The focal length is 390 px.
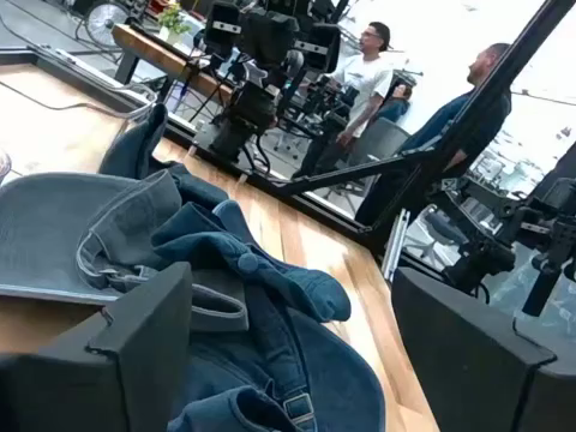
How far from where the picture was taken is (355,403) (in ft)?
0.969

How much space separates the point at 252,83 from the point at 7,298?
1.746 feet

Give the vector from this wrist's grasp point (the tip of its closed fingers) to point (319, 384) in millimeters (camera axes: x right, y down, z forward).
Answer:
(19, 110, 190)

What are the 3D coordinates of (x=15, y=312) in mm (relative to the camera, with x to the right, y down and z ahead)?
(-189, 67, 258)

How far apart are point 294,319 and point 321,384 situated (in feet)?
0.173

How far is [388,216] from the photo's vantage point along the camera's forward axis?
2.711ft

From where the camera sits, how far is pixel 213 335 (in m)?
0.310

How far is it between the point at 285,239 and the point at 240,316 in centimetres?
33.8

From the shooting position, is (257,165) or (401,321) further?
(257,165)

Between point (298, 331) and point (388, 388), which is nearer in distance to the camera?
point (298, 331)

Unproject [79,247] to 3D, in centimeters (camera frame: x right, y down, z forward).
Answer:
(-17.2, 2.6, 31.1)

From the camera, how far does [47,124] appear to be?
1.682ft

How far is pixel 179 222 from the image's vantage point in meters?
0.350

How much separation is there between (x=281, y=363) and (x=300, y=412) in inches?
1.47

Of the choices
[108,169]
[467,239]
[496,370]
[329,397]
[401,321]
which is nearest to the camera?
[496,370]

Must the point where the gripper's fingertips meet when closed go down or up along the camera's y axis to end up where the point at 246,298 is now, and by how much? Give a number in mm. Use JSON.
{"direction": "down", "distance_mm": 46}

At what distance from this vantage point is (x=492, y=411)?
70mm

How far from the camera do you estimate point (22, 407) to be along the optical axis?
0.124ft

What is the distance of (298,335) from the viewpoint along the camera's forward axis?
0.310 metres

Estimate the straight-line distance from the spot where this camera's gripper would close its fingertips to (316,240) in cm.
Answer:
59.5

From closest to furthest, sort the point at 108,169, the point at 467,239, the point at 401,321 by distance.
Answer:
the point at 401,321, the point at 108,169, the point at 467,239

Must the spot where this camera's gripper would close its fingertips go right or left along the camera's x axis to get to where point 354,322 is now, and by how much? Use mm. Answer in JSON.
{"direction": "right", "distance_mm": 83}

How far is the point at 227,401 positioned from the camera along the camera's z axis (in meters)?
0.209

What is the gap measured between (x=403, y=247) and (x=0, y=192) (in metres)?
0.725

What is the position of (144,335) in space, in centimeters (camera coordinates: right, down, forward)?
(-2.6, 2.2, 6.9)

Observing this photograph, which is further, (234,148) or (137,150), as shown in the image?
(234,148)

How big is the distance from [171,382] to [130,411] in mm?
22
